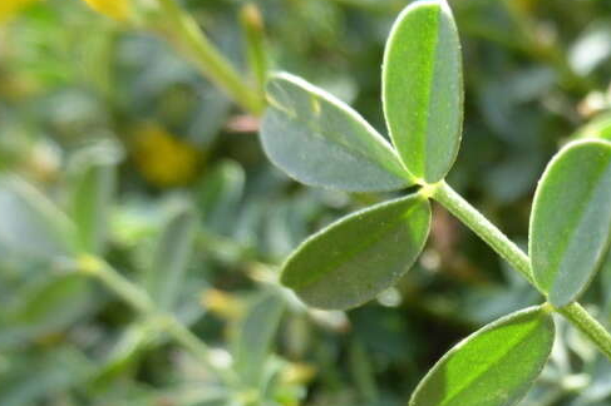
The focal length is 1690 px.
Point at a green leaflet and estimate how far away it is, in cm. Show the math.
Pixel: (424, 88)
Edge pixels: (423, 1), (427, 181)
Size in the image = sqrt((427 - 423)^2 + (181 - 1)^2) = 180 px
Real size ≈ 1.2 cm
Distance = focal length * real size / size in the image = 1690 * 1.2 / 180 = 11.3 cm
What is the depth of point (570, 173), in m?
0.109
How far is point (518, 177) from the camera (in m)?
0.167
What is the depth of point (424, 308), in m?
0.161
